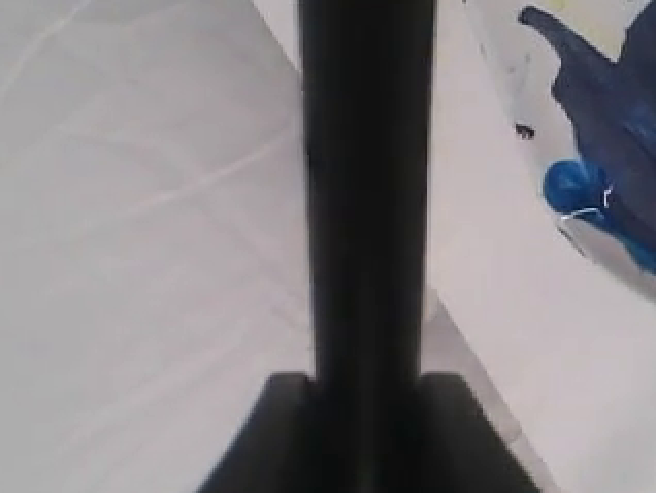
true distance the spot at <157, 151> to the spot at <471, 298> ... 0.202m
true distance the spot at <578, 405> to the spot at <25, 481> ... 0.339m
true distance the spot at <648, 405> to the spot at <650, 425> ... 0.028m
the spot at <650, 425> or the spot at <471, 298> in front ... the spot at <650, 425>
